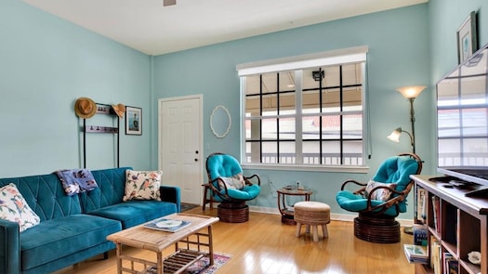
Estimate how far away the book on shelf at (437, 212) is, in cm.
188.9
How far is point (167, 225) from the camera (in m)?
2.322
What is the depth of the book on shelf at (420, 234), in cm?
229.9
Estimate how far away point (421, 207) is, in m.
2.270
